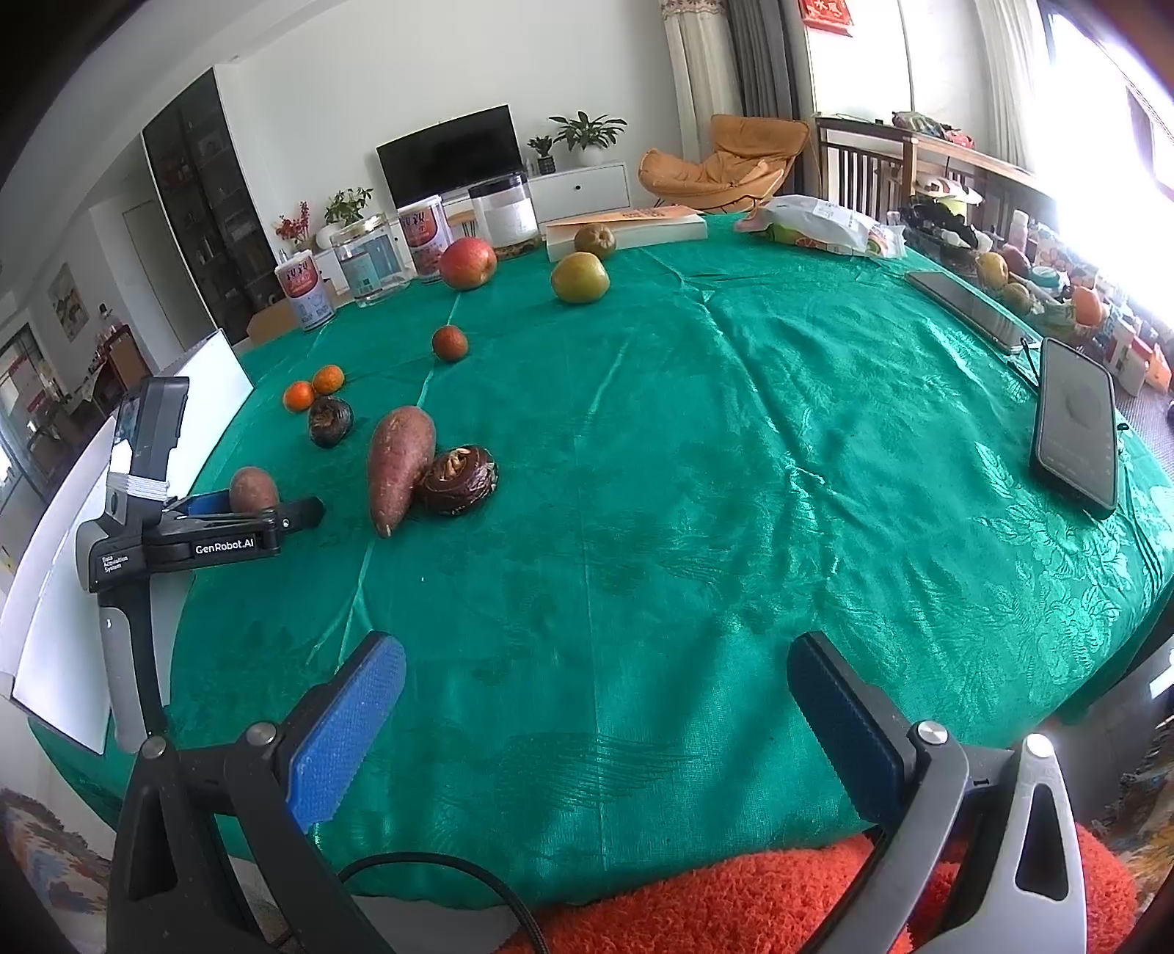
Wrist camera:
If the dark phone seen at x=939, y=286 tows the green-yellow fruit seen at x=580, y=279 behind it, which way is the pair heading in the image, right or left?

right

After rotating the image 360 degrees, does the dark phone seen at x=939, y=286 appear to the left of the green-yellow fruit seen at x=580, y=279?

no

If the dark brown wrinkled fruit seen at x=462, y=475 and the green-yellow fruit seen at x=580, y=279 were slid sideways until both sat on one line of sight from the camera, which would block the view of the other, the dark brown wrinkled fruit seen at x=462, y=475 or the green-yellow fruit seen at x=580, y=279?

the dark brown wrinkled fruit

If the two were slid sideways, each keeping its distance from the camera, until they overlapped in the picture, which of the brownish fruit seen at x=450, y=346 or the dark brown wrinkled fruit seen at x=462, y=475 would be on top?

the dark brown wrinkled fruit

